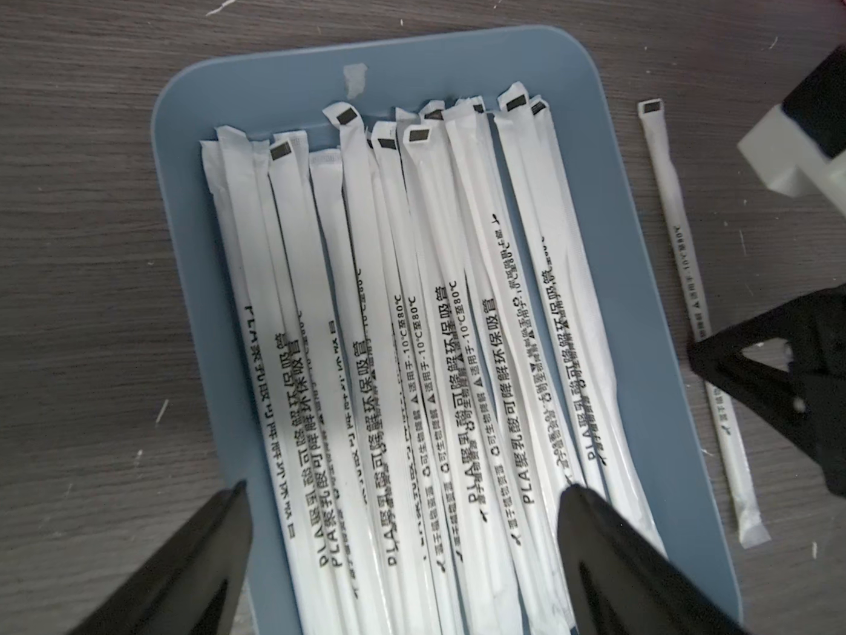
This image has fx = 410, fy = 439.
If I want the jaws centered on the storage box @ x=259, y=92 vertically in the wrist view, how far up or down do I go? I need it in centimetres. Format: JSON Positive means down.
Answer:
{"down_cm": -8.0}
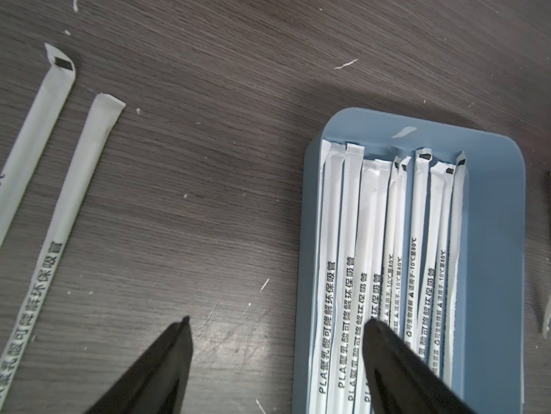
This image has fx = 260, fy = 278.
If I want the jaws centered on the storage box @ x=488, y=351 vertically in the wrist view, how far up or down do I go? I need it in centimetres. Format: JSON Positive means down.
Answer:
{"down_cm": 13.2}
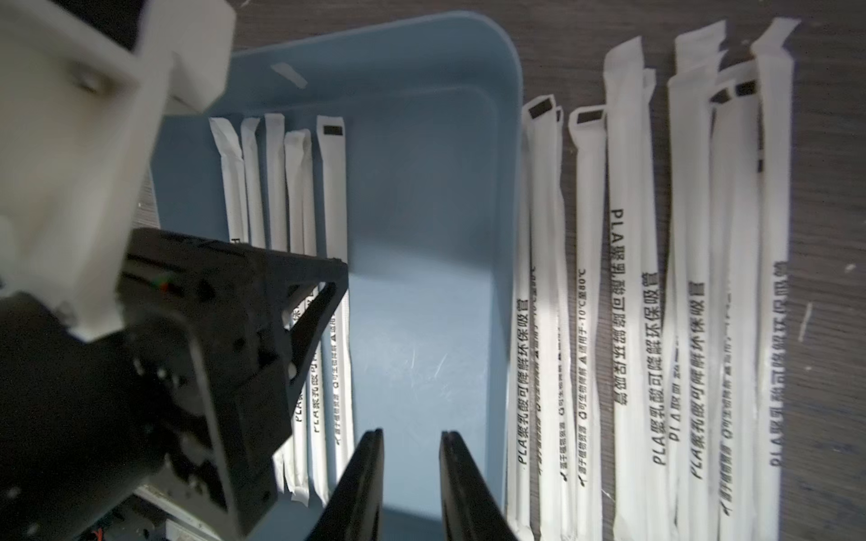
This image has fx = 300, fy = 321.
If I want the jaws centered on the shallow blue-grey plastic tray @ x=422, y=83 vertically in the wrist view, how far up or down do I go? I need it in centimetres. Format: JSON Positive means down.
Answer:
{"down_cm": -9.8}
